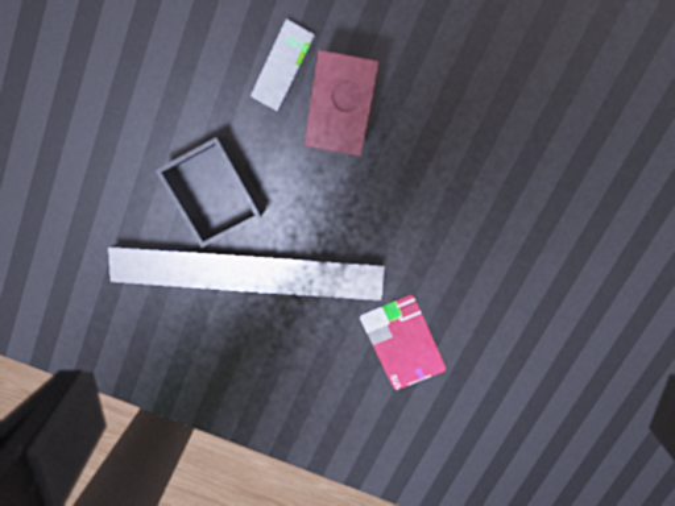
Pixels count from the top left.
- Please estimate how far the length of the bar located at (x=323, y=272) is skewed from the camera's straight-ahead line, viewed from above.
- 90°
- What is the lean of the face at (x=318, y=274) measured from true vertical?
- 90°
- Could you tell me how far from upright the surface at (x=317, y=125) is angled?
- 90°
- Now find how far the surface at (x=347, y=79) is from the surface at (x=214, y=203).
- 166 millimeters
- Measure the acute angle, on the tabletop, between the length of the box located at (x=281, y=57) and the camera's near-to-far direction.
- 25°
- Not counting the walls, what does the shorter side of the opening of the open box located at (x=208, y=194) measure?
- 51 millimeters
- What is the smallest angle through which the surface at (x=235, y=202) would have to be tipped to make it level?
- 0°
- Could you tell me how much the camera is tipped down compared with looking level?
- 74°
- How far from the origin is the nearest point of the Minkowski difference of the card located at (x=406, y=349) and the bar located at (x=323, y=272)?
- 14 millimeters
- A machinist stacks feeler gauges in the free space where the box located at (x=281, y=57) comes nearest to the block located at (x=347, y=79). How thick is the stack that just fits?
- 14 millimeters
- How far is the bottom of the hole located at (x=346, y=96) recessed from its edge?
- 4 millimeters
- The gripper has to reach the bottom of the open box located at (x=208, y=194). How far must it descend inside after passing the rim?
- 32 millimeters
